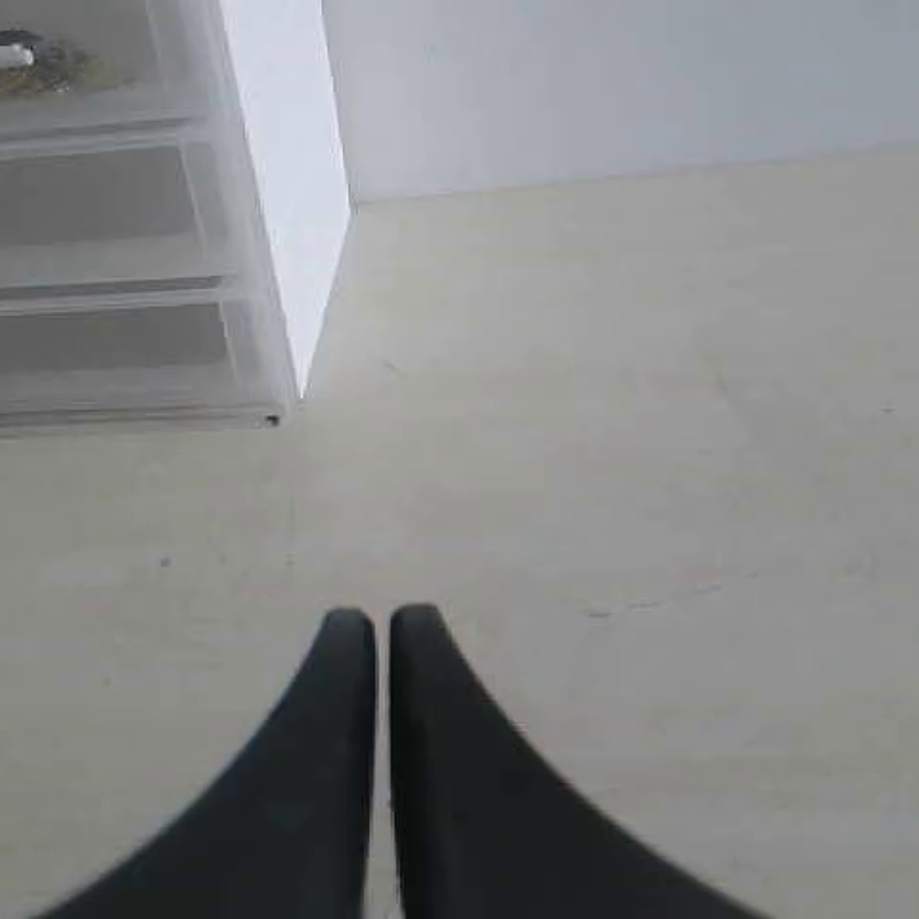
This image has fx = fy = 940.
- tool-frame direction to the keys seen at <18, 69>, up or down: Up.
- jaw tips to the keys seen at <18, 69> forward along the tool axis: 12.7 inches.
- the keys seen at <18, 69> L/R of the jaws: Left.
